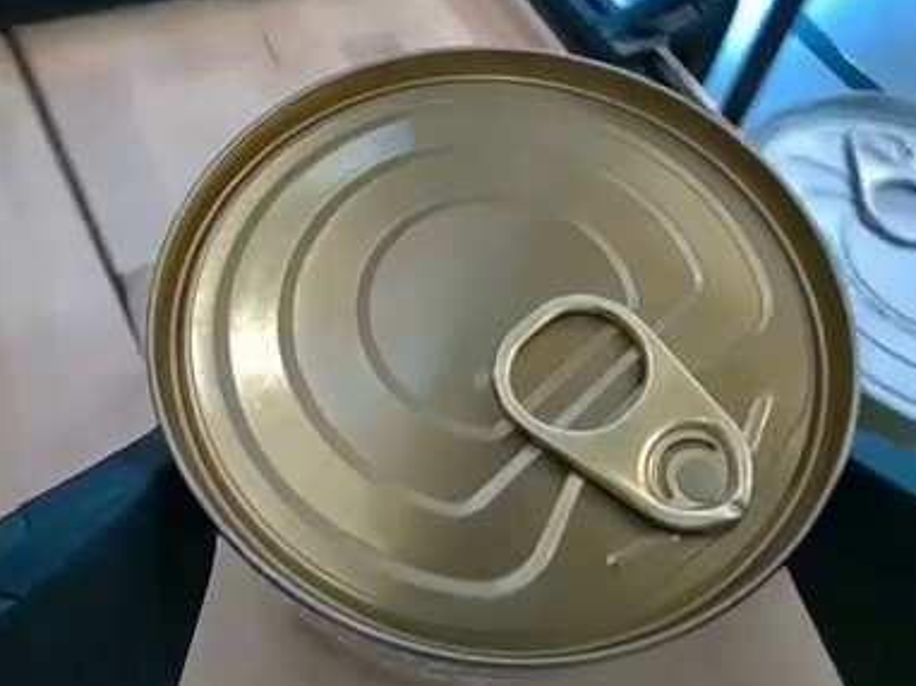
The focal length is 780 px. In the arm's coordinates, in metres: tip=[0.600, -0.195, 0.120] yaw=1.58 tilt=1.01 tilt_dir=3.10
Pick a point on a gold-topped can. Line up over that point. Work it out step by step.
Gold-topped can: at (499, 356)
Going straight down, the gripper lands at: (501, 440)
Error right in the picture: about -0.004 m
Error up in the picture: about -0.003 m
Picture right, in the arm's axes = (cos(yaw), sin(yaw)) = (cos(1.58), sin(1.58)) = (-0.009, 1.000)
Picture up, in the arm's axes = (-sin(yaw), cos(yaw)) = (-1.000, -0.009)
Move = error right * picture right + error up * picture up = -0.004 * (-0.009, 1.000) + (-0.003) * (-1.000, -0.009) = (0.003, -0.004) m
New position = tip + move = (0.600, -0.195) + (0.003, -0.004) = (0.603, -0.199) m
Distance to move = sqrt(0.003^2 + (-0.004)^2) = 0.005 m
Lined up before the move (within 0.02 m)? 0.005 < 0.02, so yes
